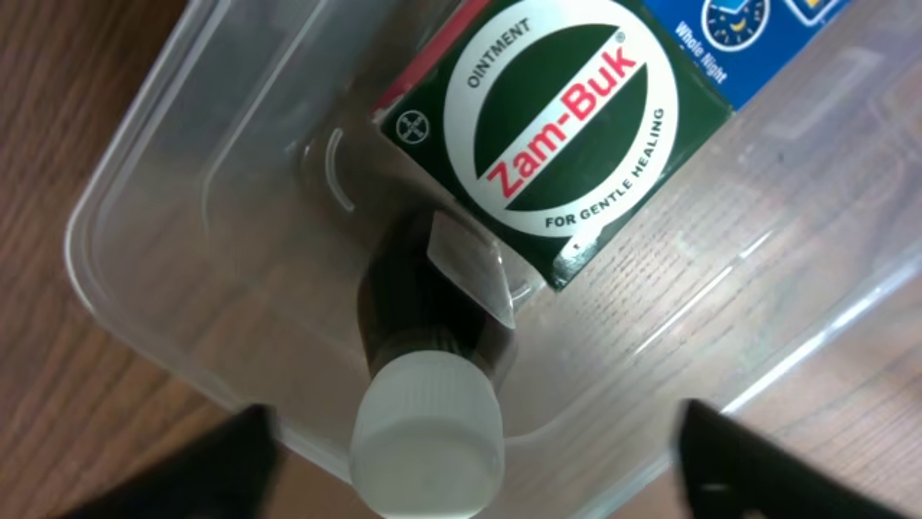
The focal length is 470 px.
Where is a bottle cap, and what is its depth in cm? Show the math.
Position in the image: (427, 463)
Edge pixels: (353, 433), (502, 433)
Apparent size = 502 − 353 = 149 px
True size ≈ 2.8 cm
Distance from the camera = focal length × true size / apparent size = 470 × 2.8 / 149 = 8.8 cm
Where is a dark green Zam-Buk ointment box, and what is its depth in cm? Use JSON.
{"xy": [558, 108], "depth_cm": 10.8}
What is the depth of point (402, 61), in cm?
16.8
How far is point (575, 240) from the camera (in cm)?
11.9
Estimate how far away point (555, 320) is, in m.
0.206
